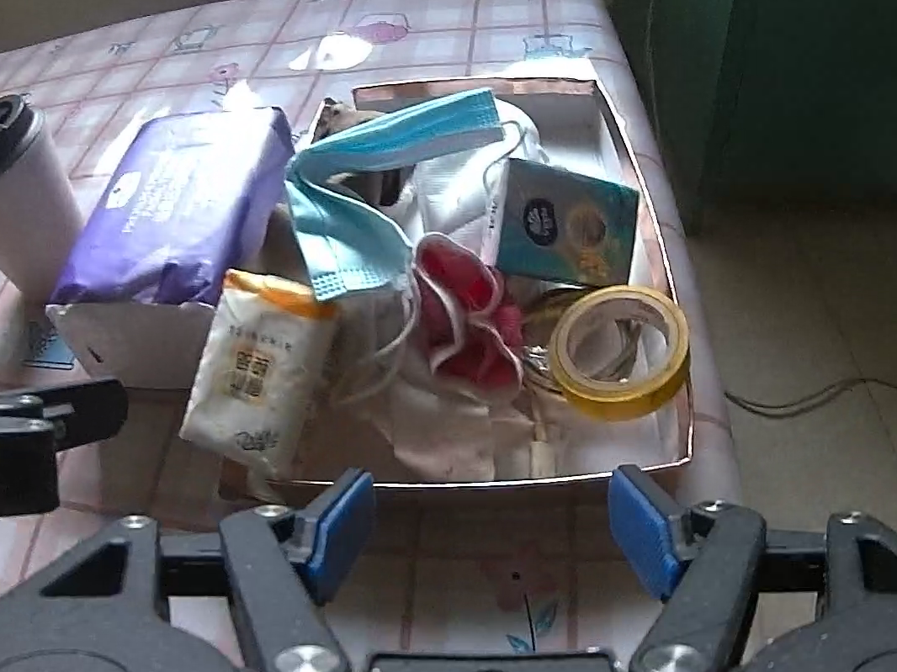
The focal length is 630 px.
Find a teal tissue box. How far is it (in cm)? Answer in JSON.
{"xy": [565, 232], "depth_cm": 29.0}
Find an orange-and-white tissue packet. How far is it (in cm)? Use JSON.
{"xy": [260, 370], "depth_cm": 23.2}
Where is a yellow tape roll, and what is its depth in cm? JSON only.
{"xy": [622, 351], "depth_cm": 28.0}
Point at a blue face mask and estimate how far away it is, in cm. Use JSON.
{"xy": [344, 235], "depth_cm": 25.2}
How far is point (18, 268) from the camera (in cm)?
30.6
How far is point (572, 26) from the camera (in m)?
0.519
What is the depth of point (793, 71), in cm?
71.7
